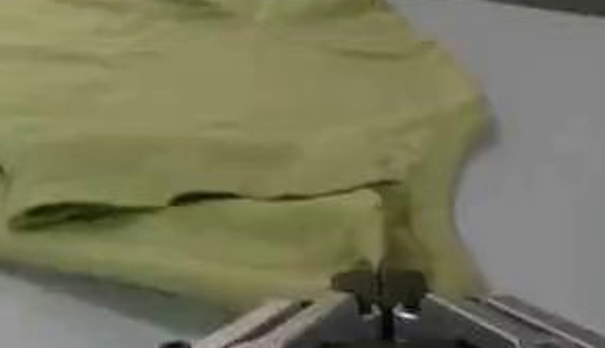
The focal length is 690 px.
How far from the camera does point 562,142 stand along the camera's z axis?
1.203 feet

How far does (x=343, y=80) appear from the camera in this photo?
0.422m

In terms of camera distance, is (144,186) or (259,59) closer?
(144,186)

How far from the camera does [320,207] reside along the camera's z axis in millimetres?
296

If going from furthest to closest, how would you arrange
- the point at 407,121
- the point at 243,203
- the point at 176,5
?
the point at 176,5 > the point at 407,121 > the point at 243,203

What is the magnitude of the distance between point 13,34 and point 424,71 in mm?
273

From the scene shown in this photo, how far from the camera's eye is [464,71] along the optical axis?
43.5 cm

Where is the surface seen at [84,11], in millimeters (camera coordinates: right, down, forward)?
(-157, -119, 511)

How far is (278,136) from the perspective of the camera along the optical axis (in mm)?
359

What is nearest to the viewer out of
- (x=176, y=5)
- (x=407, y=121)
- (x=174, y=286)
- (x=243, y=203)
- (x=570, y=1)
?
(x=174, y=286)

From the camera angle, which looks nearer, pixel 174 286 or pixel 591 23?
pixel 174 286

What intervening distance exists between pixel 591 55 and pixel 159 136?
0.310 meters

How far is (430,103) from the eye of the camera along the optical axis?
39.7 cm

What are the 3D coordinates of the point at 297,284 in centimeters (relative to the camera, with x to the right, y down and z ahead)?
(-0.1, 4.1, 26.2)

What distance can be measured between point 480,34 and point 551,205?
219 mm

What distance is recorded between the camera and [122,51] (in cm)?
45.1

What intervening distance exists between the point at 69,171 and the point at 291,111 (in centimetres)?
12.2

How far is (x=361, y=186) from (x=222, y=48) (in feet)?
0.592

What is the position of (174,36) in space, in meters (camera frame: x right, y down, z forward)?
(-0.086, -0.094, 0.477)

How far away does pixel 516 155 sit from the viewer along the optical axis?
0.355 meters

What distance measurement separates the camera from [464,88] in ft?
1.343

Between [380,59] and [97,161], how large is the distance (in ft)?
0.659

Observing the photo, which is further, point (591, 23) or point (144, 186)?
point (591, 23)
